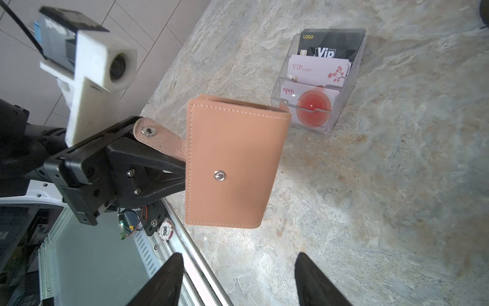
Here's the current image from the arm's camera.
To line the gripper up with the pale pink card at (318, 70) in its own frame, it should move 12 cm right and 9 cm up.
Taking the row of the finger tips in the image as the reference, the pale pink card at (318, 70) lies above it.
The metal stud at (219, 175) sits 14 cm from the camera.
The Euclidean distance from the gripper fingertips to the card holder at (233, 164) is 6 cm.
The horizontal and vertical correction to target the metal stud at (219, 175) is 2 cm left and 2 cm up.
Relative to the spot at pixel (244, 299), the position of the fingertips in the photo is higher.
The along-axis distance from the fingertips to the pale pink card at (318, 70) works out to 23 cm.
